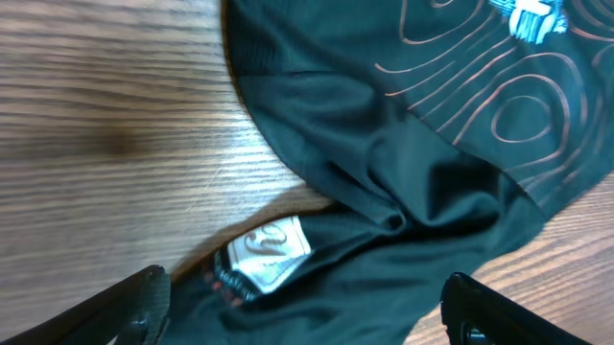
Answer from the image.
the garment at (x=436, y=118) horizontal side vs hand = right
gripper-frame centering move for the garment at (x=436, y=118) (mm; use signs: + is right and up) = (69, 25)
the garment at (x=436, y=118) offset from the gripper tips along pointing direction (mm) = 92
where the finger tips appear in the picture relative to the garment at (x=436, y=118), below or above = below
